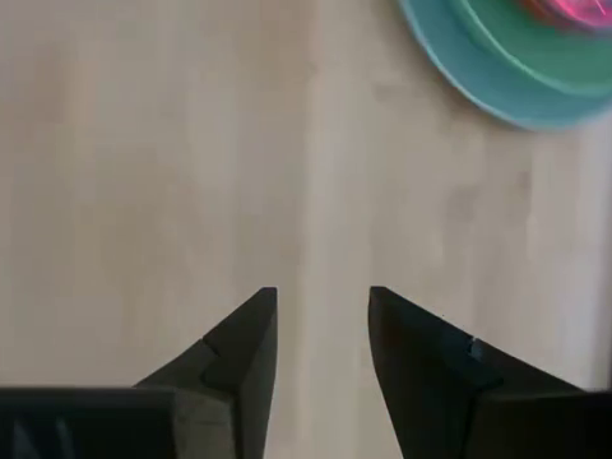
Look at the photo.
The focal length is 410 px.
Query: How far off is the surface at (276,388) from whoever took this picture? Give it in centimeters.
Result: 27.5 cm
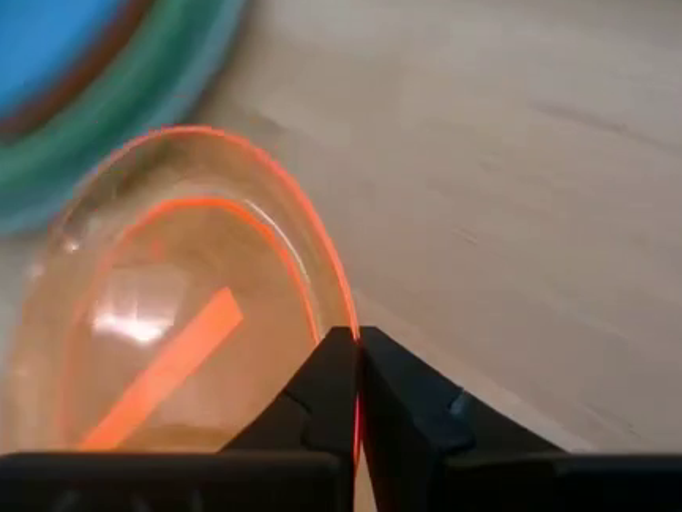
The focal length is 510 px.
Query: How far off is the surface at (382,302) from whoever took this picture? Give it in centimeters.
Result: 19.2 cm
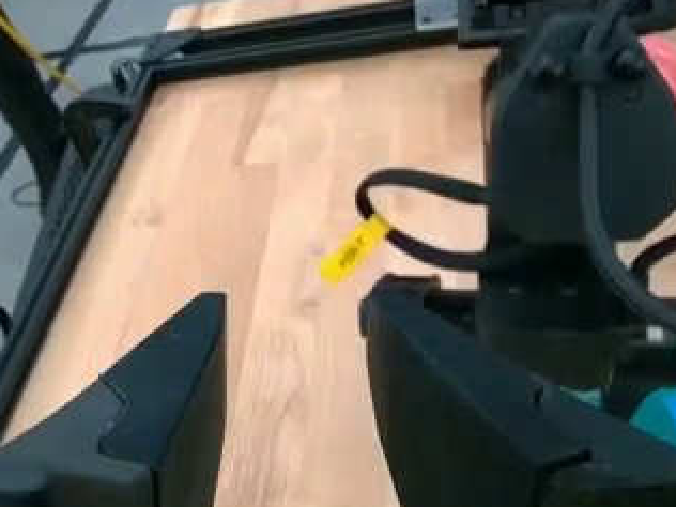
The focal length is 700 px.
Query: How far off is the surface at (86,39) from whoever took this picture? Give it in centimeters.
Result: 284.4 cm
